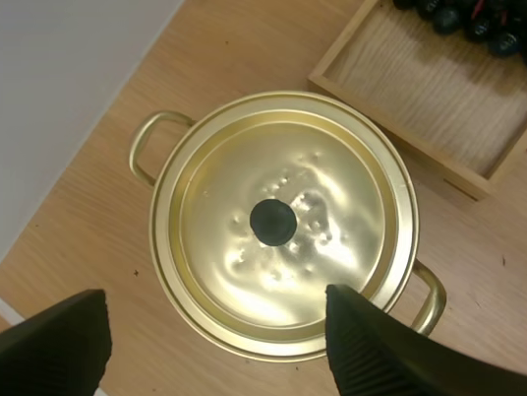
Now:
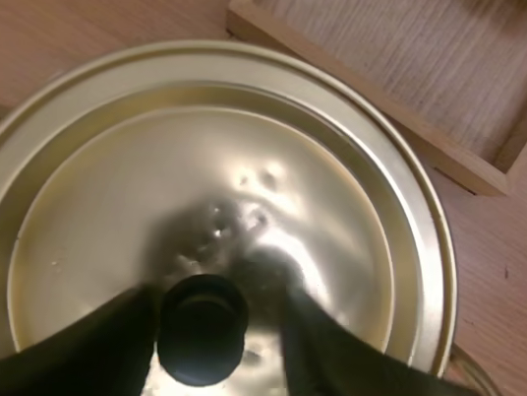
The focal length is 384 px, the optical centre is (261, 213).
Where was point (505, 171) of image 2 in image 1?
[488, 178]
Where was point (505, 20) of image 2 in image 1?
[494, 83]
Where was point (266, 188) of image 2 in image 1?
[313, 162]
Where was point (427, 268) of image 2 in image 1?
[403, 213]
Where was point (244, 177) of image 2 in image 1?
[302, 157]
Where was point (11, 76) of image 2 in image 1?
[188, 115]
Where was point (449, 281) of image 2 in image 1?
[416, 220]
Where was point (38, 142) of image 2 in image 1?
[208, 134]
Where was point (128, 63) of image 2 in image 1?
[252, 100]
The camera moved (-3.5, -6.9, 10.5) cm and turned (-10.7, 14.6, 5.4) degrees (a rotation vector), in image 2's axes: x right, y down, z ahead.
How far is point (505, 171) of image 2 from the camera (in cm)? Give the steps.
Match in image 1: (488, 178)
Lens distortion: small
Without the rotation = (488, 178) rotated by (10.7, -14.6, -5.4) degrees = (370, 95)
Parallax in x = 370 − 505 = -135 px
Pixels from centre = 370 − 261 = 109 px
Depth = (focal length × move right − pixels from centre × move ahead) ÷ parallax = (384 × (-3.5) − 109 × 10.5) ÷ (-135) = (-1344 − 1144.5) ÷ (-135) = -2488.5 ÷ (-135) = 18.4 cm
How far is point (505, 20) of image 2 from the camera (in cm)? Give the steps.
Match in image 1: (494, 83)
Lens distortion: small
Without the rotation = (494, 83) rotated by (10.7, -14.6, -5.4) degrees = (374, 0)
Parallax in x = 374 − 505 = -131 px
Pixels from centre = 374 − 261 = 113 px
Depth = (focal length × move right − pixels from centre × move ahead) ÷ parallax = (384 × (-3.5) − 113 × 10.5) ÷ (-131) = (-1344 − 1186.5) ÷ (-131) = -2530.5 ÷ (-131) = 19.3 cm
